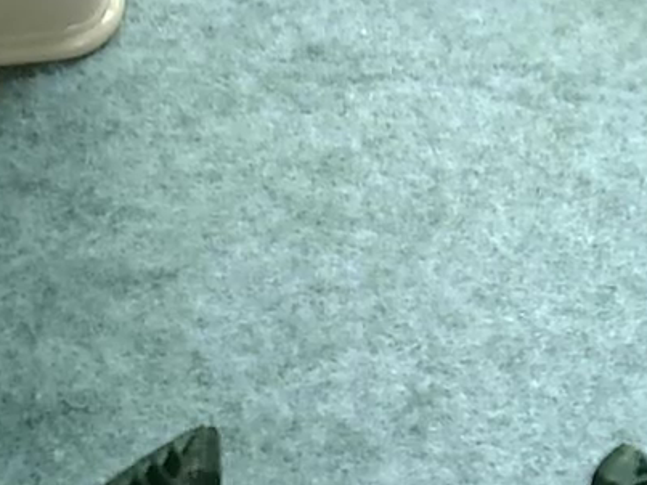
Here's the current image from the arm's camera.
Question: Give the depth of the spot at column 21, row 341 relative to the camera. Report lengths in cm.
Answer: 15.6

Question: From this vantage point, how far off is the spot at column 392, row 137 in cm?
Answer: 19.2

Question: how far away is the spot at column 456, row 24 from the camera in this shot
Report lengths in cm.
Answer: 20.9

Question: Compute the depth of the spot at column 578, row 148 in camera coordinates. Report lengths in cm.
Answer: 20.1

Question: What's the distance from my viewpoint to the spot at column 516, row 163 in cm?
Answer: 19.5

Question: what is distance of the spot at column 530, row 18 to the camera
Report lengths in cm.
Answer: 21.2

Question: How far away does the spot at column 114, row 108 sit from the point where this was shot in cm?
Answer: 18.1

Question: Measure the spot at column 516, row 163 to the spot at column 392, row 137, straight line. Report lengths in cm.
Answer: 3.3

